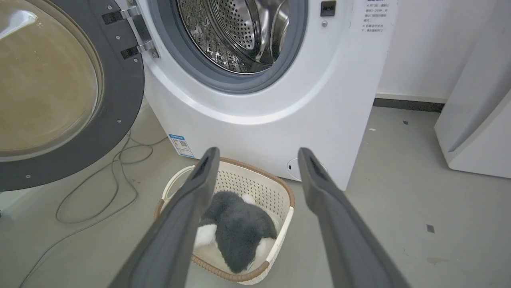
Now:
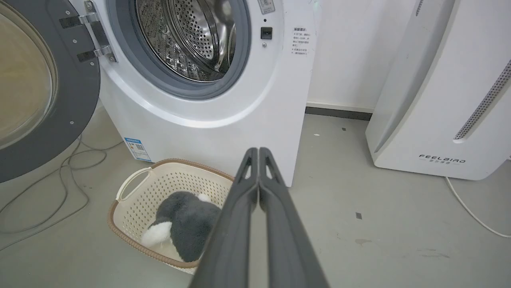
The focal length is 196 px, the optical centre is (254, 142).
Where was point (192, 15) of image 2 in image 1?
[232, 3]
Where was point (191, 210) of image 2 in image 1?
[236, 214]
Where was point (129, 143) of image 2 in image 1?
[173, 139]
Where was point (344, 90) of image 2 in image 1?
[407, 76]
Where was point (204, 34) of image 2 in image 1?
[245, 23]
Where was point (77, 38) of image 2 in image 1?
[120, 34]
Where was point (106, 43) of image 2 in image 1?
[148, 38]
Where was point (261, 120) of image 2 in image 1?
[315, 115]
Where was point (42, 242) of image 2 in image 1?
[96, 234]
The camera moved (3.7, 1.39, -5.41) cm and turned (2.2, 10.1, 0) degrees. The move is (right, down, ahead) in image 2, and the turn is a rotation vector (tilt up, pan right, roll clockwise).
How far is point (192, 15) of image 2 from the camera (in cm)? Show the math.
Same point in image 1: (232, 3)
Lens distortion: small
Corrected for the turn = (232, 3) rotated by (-2.2, -10.1, 0) degrees = (197, 9)
Shift in y = 9 - 15 = -6 px, too small to triangulate
Estimated depth ≈ 69.4 cm
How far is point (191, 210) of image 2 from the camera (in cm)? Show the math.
Same point in image 1: (236, 214)
Lens distortion: small
Corrected for the turn = (236, 214) rotated by (-2.2, -10.1, 0) degrees = (200, 225)
Shift in y = 225 - 210 = 15 px
Pixels from centre = 225 - 142 = 83 px
Depth = (focal length · move down - pixels from centre · move ahead) / shift = (196 · 1.39 - 83 · (-5.41)) / 15 = (272.44 - (-449.03)) / 15 = 721.47 / 15 = 48.1 cm
